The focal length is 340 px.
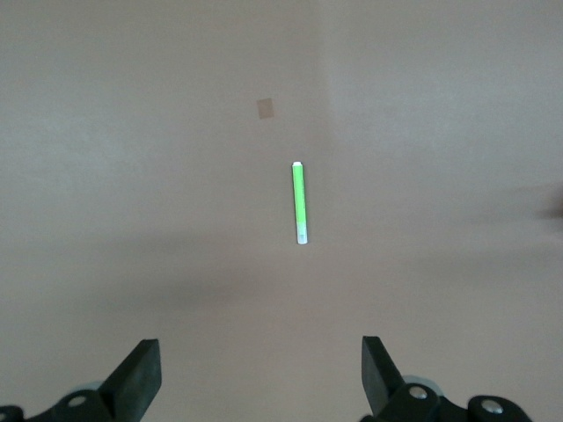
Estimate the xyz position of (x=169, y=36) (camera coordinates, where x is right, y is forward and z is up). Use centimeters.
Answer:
(-17.9, 52.7, 27.8)

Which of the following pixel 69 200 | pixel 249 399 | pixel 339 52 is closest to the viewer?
pixel 339 52

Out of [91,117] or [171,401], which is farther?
[171,401]

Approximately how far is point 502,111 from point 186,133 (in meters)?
0.501

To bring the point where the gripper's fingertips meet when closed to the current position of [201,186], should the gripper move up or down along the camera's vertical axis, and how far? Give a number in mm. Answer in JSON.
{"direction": "up", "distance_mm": 108}

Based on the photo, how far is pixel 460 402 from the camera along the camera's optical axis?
59.4 centimetres

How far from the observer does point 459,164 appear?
54.2cm

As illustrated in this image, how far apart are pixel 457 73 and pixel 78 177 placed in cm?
63.0

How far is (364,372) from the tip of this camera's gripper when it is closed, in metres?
0.049

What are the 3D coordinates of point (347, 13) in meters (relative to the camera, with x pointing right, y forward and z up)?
(0.096, 0.516, 0.307)

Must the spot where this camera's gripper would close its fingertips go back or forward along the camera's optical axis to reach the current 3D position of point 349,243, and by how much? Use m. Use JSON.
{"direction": "forward", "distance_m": 0.399}

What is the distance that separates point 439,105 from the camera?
20.90 inches

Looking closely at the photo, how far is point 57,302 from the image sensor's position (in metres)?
0.589

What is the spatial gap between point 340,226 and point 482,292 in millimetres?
265

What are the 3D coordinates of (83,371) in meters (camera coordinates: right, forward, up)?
(-0.360, 0.605, -0.281)

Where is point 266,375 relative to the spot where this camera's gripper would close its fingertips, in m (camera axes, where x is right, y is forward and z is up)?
(-0.020, 0.434, -0.222)

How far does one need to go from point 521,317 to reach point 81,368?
0.772 meters

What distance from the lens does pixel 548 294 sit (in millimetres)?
566

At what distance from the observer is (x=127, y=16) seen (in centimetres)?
52.4

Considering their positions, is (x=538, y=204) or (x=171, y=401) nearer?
(x=538, y=204)

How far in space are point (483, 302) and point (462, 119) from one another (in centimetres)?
30.7

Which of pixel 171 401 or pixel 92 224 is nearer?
pixel 92 224

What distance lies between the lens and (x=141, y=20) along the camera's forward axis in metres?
0.525

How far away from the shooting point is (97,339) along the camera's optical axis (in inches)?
23.49

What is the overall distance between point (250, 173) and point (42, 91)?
1.175ft

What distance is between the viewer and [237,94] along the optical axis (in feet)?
1.760

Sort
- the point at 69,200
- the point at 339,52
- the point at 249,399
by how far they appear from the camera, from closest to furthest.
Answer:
the point at 339,52 < the point at 69,200 < the point at 249,399
